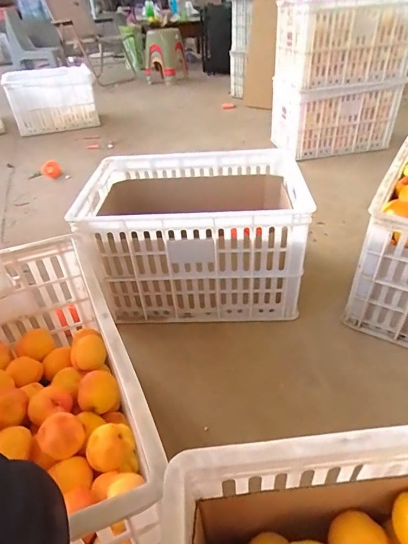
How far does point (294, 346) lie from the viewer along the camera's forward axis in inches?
32.47

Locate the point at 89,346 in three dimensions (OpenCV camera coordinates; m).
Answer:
(-0.212, 0.138, 0.661)

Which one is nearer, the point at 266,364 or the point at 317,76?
the point at 266,364

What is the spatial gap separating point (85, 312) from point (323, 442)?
0.571m

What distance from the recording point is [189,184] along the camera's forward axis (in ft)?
3.240

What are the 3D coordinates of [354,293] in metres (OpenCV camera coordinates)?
(0.331, 0.047, 0.781)

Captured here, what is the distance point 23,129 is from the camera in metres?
2.060

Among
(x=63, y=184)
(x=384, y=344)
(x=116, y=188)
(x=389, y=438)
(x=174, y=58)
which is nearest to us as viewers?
(x=389, y=438)

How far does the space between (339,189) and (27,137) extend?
1.811m

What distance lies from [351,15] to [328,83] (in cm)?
22.1

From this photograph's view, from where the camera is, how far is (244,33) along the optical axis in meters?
2.136

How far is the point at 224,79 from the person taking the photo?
249.3 centimetres

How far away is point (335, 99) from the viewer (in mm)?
1446

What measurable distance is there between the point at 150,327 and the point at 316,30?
119.9 cm

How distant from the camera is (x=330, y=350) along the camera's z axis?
0.807 metres

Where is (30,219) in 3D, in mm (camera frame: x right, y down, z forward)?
(-668, -203, 1371)

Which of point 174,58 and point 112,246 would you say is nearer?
point 112,246

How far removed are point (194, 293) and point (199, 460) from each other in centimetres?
51.9

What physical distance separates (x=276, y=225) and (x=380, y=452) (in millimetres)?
454

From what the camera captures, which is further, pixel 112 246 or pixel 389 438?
pixel 112 246

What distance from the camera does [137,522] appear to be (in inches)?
14.29

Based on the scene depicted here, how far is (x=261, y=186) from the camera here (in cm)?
98.5

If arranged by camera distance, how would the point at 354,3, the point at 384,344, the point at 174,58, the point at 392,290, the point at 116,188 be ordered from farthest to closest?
1. the point at 174,58
2. the point at 354,3
3. the point at 116,188
4. the point at 384,344
5. the point at 392,290
